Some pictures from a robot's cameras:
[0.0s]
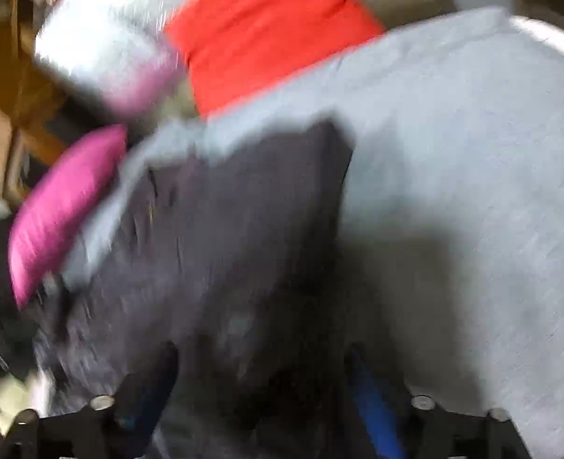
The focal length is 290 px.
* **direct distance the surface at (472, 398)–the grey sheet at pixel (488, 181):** 12.0 cm.
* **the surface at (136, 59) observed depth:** 62.6 cm.
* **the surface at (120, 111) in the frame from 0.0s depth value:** 76.3 cm.
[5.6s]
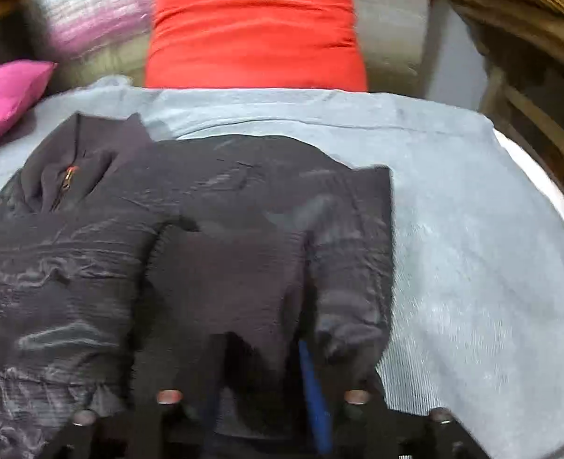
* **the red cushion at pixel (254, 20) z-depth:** 41.7 cm.
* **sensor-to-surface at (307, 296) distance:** 14.4 cm.
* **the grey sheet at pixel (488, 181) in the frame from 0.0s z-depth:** 13.8 cm.
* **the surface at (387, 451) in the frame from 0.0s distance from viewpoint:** 5.9 cm.
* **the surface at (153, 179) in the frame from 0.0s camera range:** 39.5 cm.
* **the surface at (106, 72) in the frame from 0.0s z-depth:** 64.0 cm.
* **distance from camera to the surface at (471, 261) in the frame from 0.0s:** 12.6 cm.
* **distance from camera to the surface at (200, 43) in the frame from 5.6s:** 42.0 cm.
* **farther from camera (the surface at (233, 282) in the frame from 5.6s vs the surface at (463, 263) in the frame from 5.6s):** The surface at (463, 263) in the frame from 5.6s.
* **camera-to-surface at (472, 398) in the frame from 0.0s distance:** 9.6 cm.
